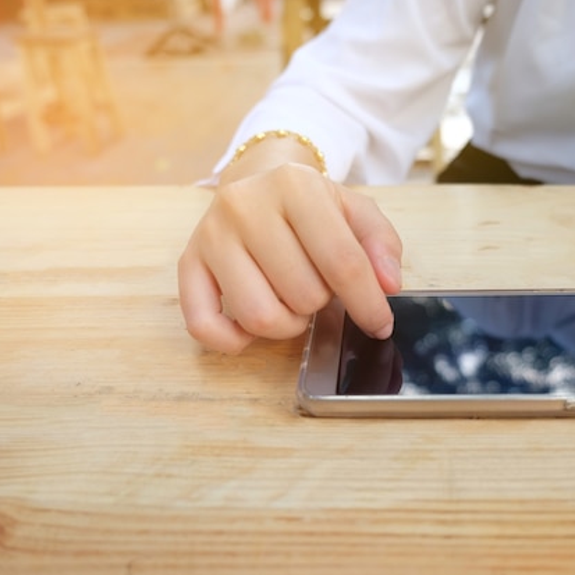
**Question:** Distance from camera to point <350, 46> minus distance to the gold bracelet at <281, 135>: what is it? (in cm)
**Answer:** 10

**Question:** Need depth of the smartphone from the camera. (in cm)
**Answer:** 37

**Question:** How far does the smartphone at <504, 359> sit from the silver phone frame at <507, 405>? (in cm)
**Answer:** 3

**Question:** Determine the additional camera distance of point <423, 21> over the silver phone frame at <507, 405>. (in cm)
**Answer:** 29

**Question:** Does point <187, 450> sit beyond the 14 cm mark from the camera?
**Answer:** yep

**Question:** distance from camera to point <561, 226>? (in cm)
**Answer:** 51

